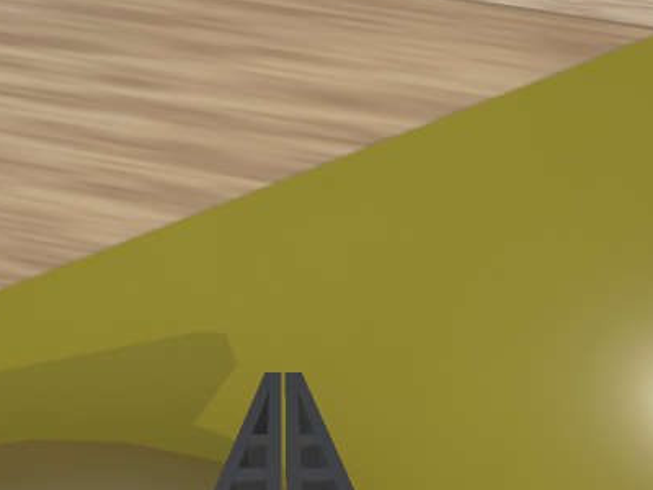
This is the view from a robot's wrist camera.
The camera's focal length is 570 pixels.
Operator: What is the direct line distance between the surface at (88,387) and the surface at (443,298)? A rough figure will do.
Robot: About 0.09 m.
Operator: What is the direct line distance between the surface at (92,149) and the surface at (23,355)? A rough figure will do.
Robot: About 0.05 m.
Operator: What is the direct line distance between the surface at (513,196) and the surface at (604,311)? A rough figure will do.
Robot: About 0.03 m.
Operator: camera to the surface at (604,311) distance pls
A rough figure will do.
Robot: About 0.14 m.
Operator: Range to the surface at (513,196)? A rough figure will do.
Robot: About 0.14 m.
Operator: Distance from camera to the surface at (443,298): does it exceed 0.059 m? (Y/N)
Robot: Y.
